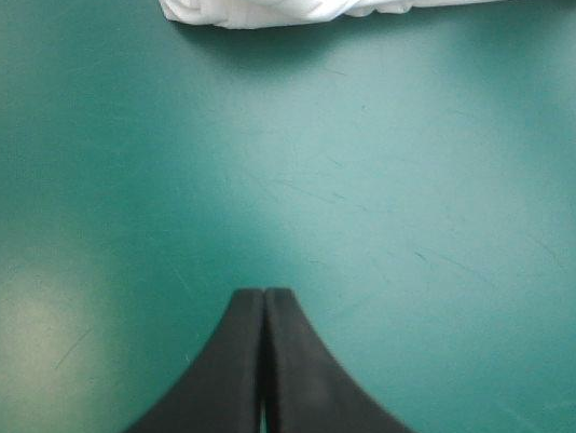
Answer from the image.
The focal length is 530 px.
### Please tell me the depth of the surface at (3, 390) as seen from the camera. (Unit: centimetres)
30.9 centimetres

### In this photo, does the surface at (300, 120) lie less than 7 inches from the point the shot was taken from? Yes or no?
No

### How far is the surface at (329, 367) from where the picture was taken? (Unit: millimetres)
86 millimetres

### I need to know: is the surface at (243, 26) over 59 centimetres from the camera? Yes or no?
No

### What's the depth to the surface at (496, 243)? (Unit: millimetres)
329 millimetres

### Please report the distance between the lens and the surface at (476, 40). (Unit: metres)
0.334 metres

